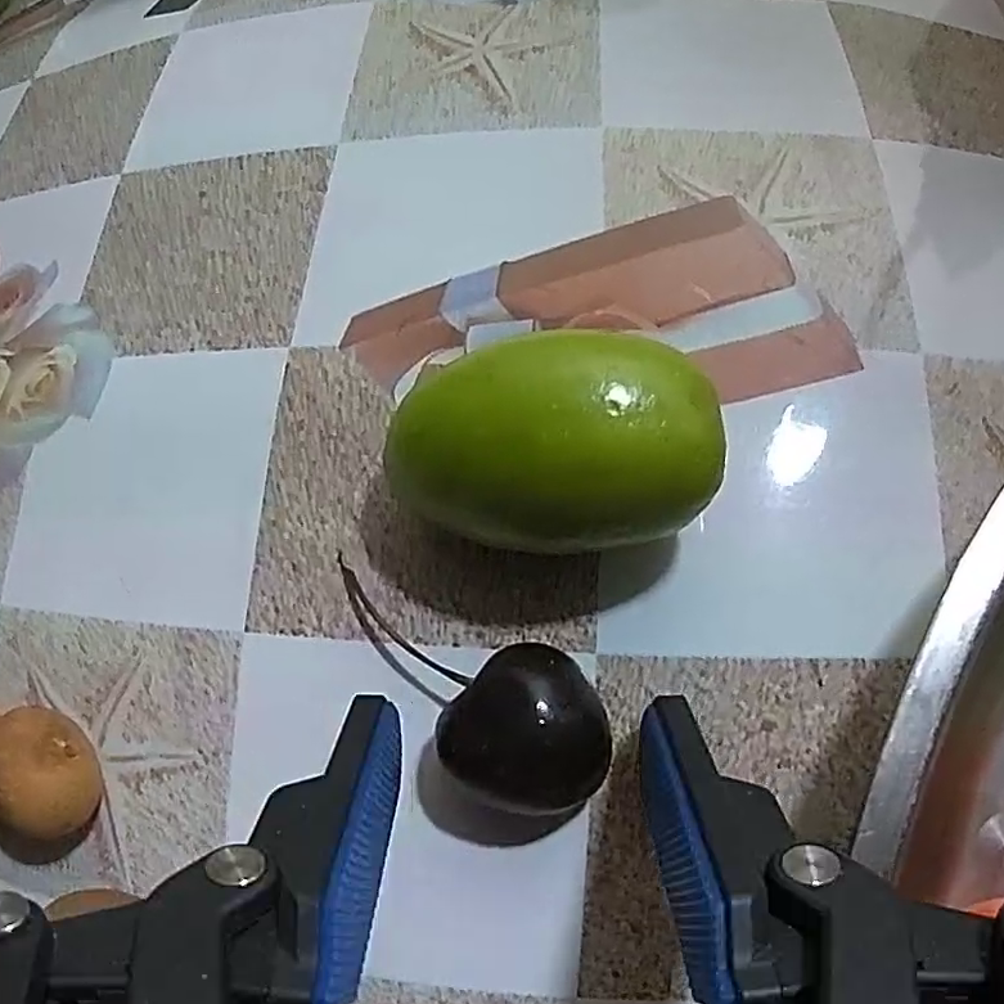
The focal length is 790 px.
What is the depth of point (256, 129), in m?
0.19
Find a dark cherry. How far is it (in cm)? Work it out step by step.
Pixel: (526, 732)
Edge pixels: (470, 681), (594, 793)
Apparent size = √((594 - 470)² + (793 - 681)²) = 167 px
Real size ≈ 2.6 cm
Depth = focal length · real size / apparent size = 790 · 2.6 / 167 = 12.3 cm
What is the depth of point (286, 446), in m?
0.15
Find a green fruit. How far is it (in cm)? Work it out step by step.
Pixel: (554, 441)
Edge pixels: (386, 440), (724, 440)
Apparent size = 724 - 386 = 338 px
Real size ≈ 5.4 cm
Depth = focal length · real size / apparent size = 790 · 5.4 / 338 = 12.6 cm
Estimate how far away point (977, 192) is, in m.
0.15
